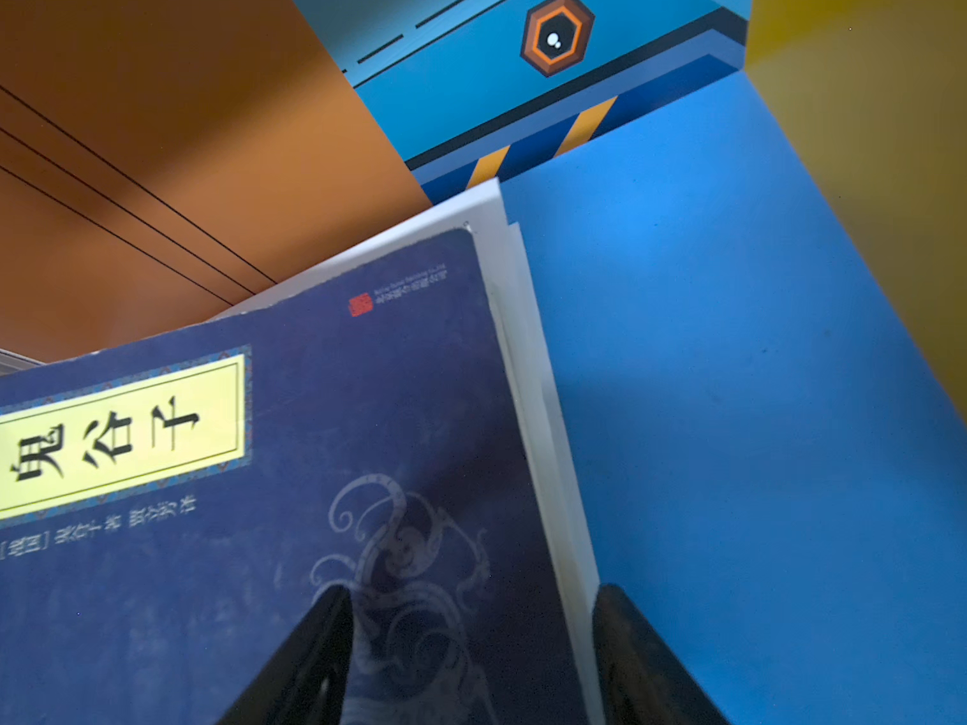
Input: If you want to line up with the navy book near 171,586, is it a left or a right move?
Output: left
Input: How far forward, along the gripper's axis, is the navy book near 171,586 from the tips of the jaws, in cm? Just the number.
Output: 1.2
